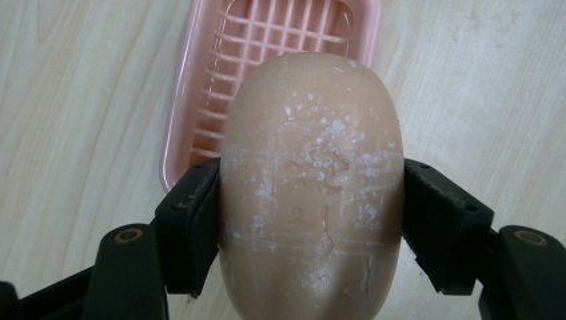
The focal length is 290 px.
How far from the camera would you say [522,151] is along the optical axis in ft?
0.52

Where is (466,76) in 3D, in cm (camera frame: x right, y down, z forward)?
(10.0, -4.5, 15.6)

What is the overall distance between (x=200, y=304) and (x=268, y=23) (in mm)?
163

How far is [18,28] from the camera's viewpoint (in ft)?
0.54

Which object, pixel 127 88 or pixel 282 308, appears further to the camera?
pixel 127 88

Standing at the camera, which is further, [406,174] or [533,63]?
[533,63]

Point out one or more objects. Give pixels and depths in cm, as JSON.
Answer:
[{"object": "tan oval soap bar", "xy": [311, 194], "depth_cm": 7.4}, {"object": "pink slatted soap dish", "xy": [200, 100], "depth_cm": 14.7}]

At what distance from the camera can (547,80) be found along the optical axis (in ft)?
0.51

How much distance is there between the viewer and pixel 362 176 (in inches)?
3.00

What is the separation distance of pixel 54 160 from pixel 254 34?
0.449 feet

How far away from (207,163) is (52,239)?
0.470 feet

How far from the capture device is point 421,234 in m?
0.08

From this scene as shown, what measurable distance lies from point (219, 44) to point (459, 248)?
5.49 inches

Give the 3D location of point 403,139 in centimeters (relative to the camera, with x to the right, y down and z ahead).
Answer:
(6.6, -1.2, 15.9)

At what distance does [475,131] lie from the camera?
15.7cm

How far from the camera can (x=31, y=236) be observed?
171 mm

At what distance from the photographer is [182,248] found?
0.223ft

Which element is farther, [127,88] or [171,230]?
[127,88]
